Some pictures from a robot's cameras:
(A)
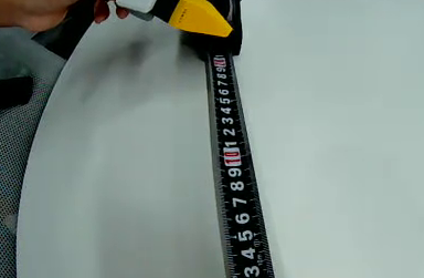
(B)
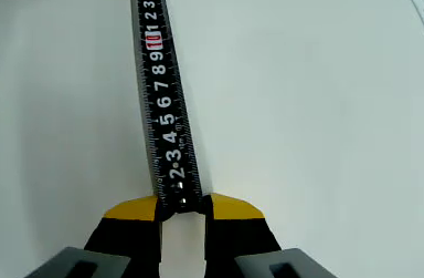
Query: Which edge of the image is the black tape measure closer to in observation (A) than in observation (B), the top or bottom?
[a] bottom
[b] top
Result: [a] bottom
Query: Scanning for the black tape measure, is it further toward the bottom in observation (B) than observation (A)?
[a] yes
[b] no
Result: [b] no
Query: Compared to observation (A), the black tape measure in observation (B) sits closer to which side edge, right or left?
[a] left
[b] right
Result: [a] left
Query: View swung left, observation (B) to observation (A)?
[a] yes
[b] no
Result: [a] yes
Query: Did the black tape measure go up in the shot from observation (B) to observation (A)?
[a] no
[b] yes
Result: [a] no
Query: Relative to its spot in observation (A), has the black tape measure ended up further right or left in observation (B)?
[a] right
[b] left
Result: [b] left
